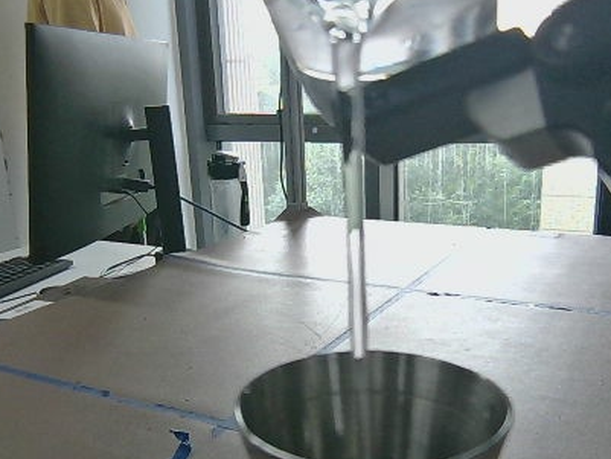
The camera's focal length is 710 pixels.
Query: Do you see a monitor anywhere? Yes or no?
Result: yes
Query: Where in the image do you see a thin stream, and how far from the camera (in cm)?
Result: (358, 215), 21 centimetres
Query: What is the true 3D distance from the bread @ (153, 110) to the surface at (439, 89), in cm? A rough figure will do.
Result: I'd need a view that shows the bread, and this one doesn't.
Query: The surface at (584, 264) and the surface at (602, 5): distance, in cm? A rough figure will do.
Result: 96 centimetres
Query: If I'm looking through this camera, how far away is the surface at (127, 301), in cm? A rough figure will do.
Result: 91 centimetres
